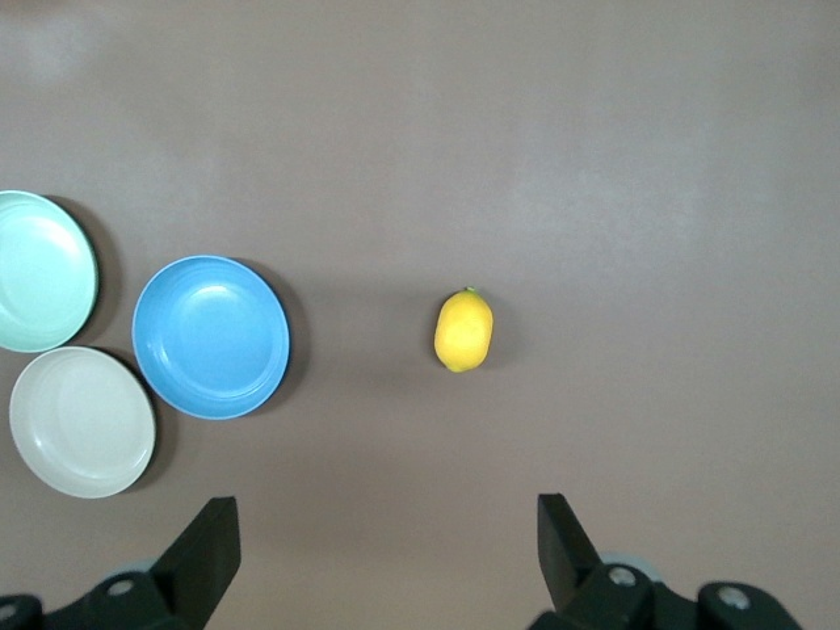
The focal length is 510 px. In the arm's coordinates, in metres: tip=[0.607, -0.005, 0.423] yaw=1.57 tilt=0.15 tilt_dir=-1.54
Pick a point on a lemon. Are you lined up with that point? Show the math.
Lemon: at (465, 322)
Where the gripper would land: (461, 333)
Error right in the picture: about 0.003 m
Error up in the picture: about 0.012 m
Picture right, in the arm's axes = (cos(yaw), sin(yaw)) = (cos(1.57), sin(1.57)) = (0.001, 1.000)
Picture up, in the arm's axes = (-sin(yaw), cos(yaw)) = (-1.000, 0.001)
Move = error right * picture right + error up * picture up = 0.003 * (0.001, 1.000) + 0.012 * (-1.000, 0.001) = (-0.012, 0.003) m
Target = tip + move = (0.607, -0.005) + (-0.012, 0.003) = (0.595, -0.002) m
Distance to move = sqrt((-0.012)^2 + 0.003^2) = 0.012 m
Lined up (within 0.02 m)? 0.012 < 0.02, so yes
